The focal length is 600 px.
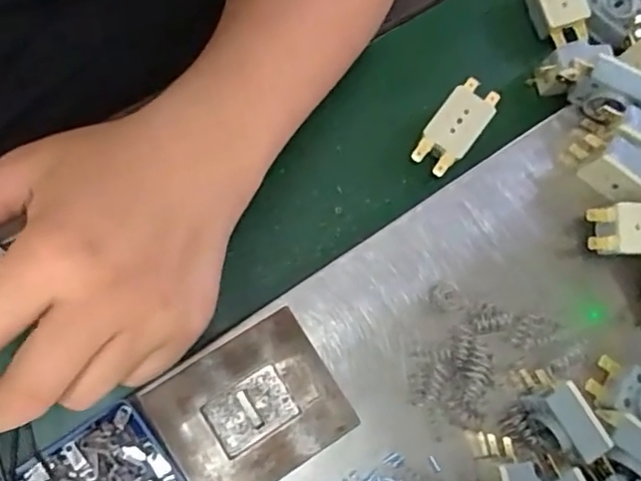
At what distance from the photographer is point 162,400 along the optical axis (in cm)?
25.9

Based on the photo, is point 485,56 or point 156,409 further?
point 485,56

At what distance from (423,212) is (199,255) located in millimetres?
139

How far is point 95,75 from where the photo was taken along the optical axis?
0.32 metres

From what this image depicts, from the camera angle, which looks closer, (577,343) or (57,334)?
(57,334)

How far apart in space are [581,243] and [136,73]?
26.8 cm

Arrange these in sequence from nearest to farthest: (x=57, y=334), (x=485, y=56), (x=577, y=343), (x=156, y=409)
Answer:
(x=57, y=334) < (x=156, y=409) < (x=577, y=343) < (x=485, y=56)

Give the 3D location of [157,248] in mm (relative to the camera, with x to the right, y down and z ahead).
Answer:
(-64, 4, 229)

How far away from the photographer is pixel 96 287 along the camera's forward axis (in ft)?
0.69

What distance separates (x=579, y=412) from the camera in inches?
11.49

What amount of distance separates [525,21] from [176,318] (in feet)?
0.98

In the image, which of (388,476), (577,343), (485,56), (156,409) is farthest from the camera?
(485,56)

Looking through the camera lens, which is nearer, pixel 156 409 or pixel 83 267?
pixel 83 267

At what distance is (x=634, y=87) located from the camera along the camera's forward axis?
0.34m

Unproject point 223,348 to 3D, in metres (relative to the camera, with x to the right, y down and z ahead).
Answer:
(-0.045, 0.050, 0.272)

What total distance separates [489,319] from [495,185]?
0.08 meters

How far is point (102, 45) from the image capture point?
0.31m

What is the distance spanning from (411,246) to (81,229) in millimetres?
178

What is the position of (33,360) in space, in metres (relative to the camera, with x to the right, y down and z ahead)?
(-0.101, 0.043, 0.203)

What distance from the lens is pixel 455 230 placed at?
0.33 meters

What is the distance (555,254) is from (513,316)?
0.06m

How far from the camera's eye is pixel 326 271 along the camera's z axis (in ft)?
1.05

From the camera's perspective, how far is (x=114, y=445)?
0.876ft
